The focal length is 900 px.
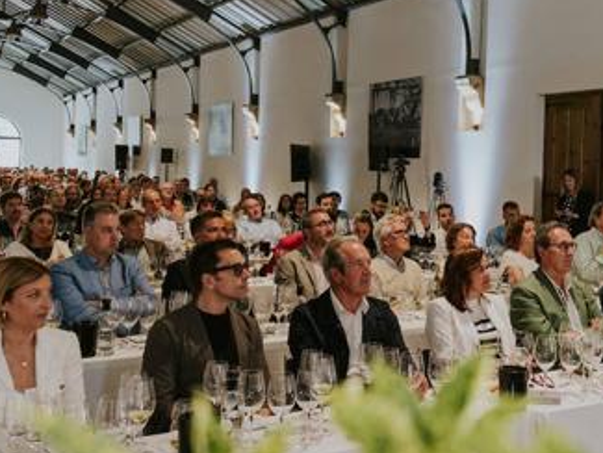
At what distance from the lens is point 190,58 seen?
24047mm

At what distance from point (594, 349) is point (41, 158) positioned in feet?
124

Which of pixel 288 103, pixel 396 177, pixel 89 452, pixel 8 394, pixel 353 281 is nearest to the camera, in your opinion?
pixel 89 452

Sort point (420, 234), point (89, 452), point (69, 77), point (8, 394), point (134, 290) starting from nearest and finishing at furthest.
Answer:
point (89, 452) < point (8, 394) < point (134, 290) < point (420, 234) < point (69, 77)

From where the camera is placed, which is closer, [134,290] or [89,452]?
[89,452]

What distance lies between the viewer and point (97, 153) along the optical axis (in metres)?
35.0

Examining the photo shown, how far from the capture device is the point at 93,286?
534cm

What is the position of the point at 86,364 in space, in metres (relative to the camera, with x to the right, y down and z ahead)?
(-1.01, 0.65, 4.45)

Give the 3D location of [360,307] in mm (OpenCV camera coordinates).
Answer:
(282, 378, 4247)

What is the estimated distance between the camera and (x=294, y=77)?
18028 mm

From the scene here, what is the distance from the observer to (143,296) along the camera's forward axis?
17.4 ft

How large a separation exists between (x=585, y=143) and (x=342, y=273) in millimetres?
7159

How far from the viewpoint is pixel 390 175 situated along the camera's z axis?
14.6m

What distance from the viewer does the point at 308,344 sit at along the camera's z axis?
13.6 ft

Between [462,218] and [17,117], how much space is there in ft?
98.5

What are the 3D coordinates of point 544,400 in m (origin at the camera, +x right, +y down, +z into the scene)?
(0.94, 0.67, 3.45)

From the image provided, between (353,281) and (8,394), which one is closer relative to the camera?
(8,394)

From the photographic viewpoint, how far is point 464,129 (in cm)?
1253

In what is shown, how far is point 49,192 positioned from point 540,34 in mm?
7677

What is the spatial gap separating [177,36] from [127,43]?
4.07 meters

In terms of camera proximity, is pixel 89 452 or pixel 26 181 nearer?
pixel 89 452

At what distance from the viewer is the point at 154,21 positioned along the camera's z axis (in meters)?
22.9

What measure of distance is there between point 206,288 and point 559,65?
7.97 m
